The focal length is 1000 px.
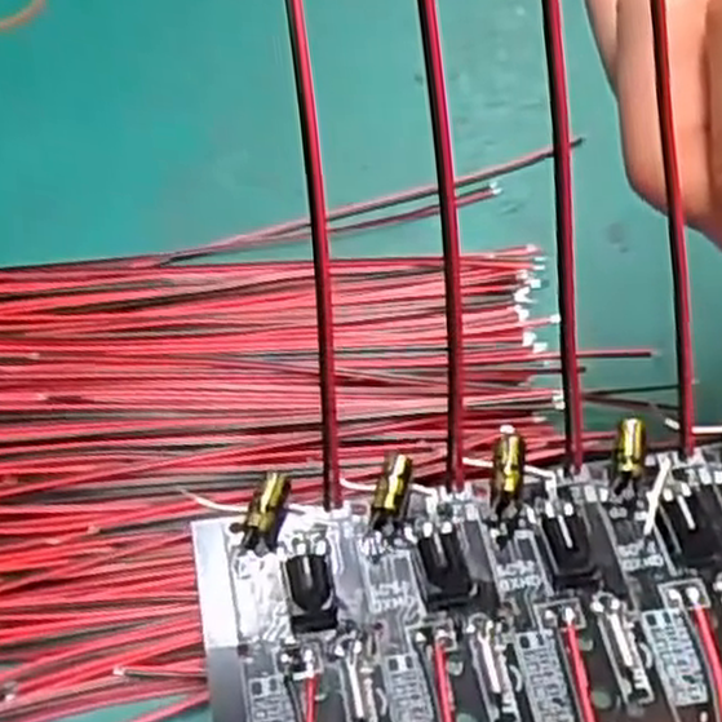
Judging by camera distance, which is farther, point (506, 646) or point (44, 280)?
point (44, 280)

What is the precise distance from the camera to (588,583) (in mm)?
123

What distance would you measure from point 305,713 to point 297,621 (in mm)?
10

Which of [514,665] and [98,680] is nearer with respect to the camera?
[514,665]

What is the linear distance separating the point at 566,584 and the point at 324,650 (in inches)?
1.20

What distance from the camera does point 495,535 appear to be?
0.126 metres

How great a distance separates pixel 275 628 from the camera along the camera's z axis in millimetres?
117

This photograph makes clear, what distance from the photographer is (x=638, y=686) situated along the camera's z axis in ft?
0.381

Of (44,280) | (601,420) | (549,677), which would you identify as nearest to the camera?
(549,677)

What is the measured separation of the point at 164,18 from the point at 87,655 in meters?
0.191

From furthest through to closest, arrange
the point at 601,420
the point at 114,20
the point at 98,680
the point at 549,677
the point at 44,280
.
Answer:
the point at 114,20
the point at 44,280
the point at 601,420
the point at 98,680
the point at 549,677

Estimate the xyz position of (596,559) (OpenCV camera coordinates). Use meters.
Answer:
(0.029, 0.025, 0.125)

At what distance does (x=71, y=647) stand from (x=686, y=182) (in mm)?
130

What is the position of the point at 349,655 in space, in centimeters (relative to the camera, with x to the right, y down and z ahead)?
(-0.1, 3.4, 11.6)

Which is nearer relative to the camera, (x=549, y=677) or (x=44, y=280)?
(x=549, y=677)

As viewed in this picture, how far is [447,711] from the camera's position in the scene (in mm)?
113

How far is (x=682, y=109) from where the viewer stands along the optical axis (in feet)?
0.458

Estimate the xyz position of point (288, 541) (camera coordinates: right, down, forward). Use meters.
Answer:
(-0.009, 0.022, 0.122)

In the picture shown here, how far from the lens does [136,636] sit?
181 millimetres

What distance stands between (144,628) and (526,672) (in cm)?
8.8

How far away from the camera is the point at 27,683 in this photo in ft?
0.582

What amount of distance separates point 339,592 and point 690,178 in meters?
0.074

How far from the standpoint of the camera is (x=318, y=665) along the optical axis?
0.115 m
